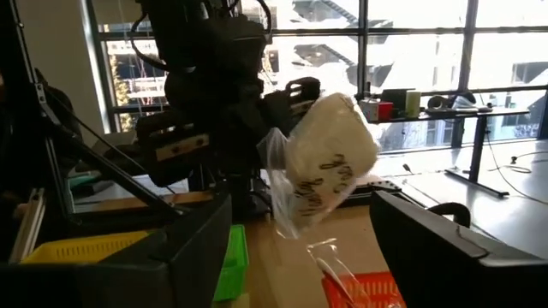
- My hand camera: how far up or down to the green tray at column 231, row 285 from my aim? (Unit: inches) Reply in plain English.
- To line the gripper up with the green tray in its own frame, it must move 9.2 inches down.
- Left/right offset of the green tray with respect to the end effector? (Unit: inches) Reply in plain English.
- Measured sideways from the fingers, the position of the green tray is 2.9 inches to the left.
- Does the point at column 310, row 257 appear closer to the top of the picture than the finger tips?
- No.
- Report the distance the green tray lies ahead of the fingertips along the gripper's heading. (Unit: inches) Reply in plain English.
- In the gripper's forward direction, the gap from the tips to the green tray measures 7.1 inches.
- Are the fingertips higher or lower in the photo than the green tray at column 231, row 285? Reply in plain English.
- In the photo, the fingertips appear higher than the green tray at column 231, row 285.
